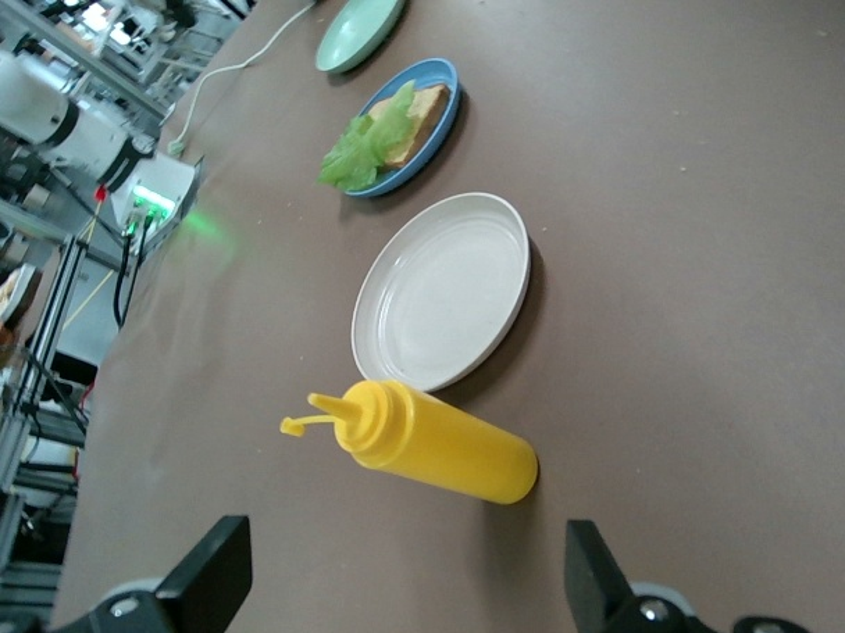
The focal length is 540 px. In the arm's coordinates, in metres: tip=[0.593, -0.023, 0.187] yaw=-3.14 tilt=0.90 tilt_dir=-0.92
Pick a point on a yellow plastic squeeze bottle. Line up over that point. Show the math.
Yellow plastic squeeze bottle: at (399, 431)
Going straight down, the gripper lands at: (639, 587)
Gap right in the image ≈ -0.058 m
Gap up in the image ≈ 0.065 m
Image right, in the arm's axes = (cos(yaw), sin(yaw)) = (cos(-3.14), sin(-3.14)) = (-1.000, -0.002)
Image up, in the arm's axes = (-sin(yaw), cos(yaw)) = (0.002, -1.000)
Move = gap right × image right + gap up × image up = -0.058 × (-1.000, -0.002) + 0.065 × (0.002, -1.000) = (0.058, -0.065) m
Target = tip + move = (0.593, -0.023) + (0.058, -0.065) = (0.651, -0.088) m
Distance to move = √(0.058² + (-0.065)²) = 0.087 m
Lined up before the move (within 0.02 m)? 0.087 ≥ 0.02, so no
